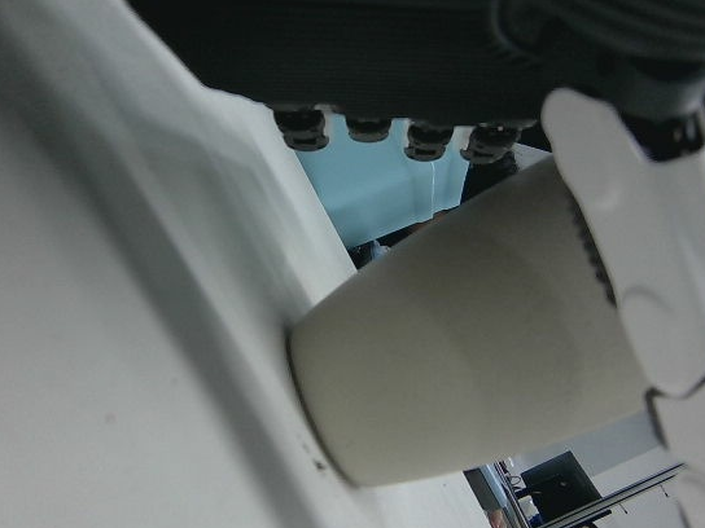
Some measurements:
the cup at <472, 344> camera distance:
5.3 in
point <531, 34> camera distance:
2.9 in
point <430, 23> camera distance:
3.0 in
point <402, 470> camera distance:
6.1 in
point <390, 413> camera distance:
5.8 in
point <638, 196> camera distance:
3.0 in
